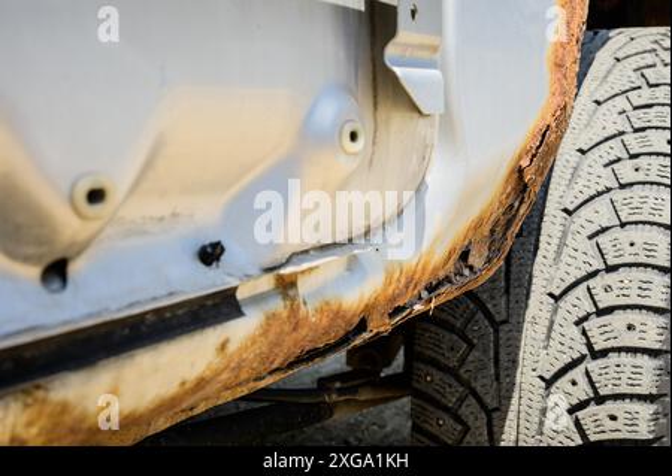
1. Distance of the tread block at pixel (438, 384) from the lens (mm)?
Approx. 916 mm.
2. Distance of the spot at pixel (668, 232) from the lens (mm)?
Approx. 862 mm.
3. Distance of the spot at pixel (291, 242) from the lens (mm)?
Approx. 672 mm.
